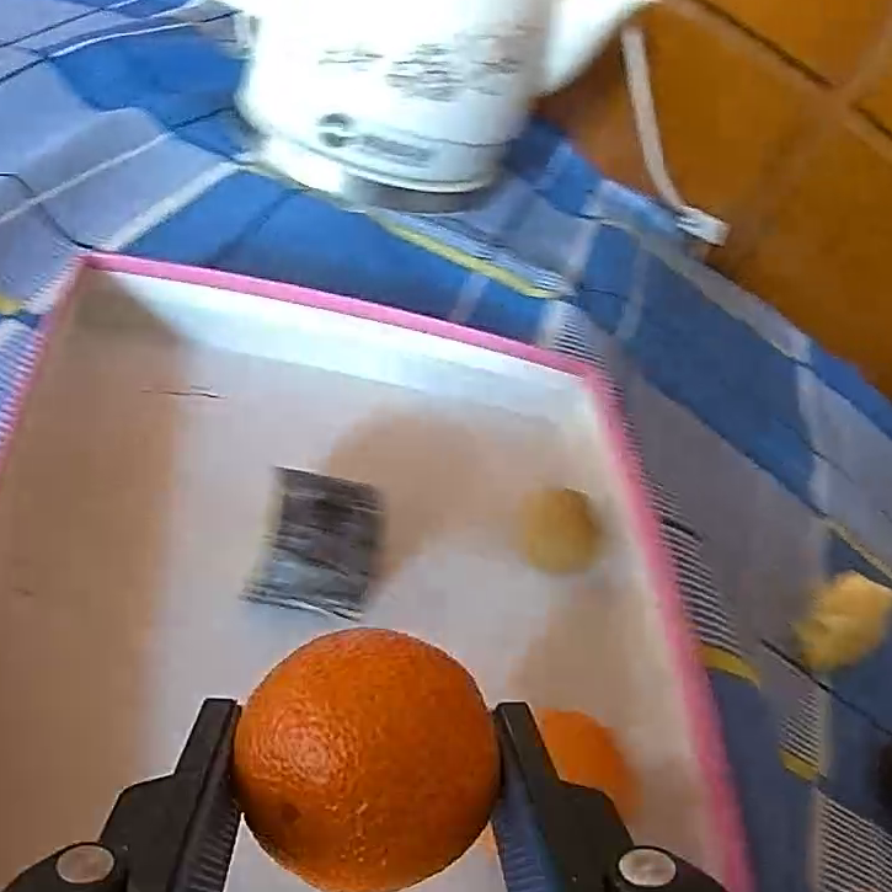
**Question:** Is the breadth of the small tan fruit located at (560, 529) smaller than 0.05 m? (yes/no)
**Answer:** yes

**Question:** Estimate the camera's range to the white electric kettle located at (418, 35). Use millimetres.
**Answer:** The depth of the white electric kettle located at (418, 35) is 286 mm.

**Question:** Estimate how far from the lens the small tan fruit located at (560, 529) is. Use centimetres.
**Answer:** The small tan fruit located at (560, 529) has a depth from the camera of 22.5 cm.

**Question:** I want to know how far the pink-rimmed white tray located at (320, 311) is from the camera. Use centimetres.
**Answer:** Seen from the camera, the pink-rimmed white tray located at (320, 311) lies at a depth of 24.2 cm.

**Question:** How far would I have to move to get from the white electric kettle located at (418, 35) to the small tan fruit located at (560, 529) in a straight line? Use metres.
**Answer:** The distance from the white electric kettle located at (418, 35) to the small tan fruit located at (560, 529) is 0.230 m.

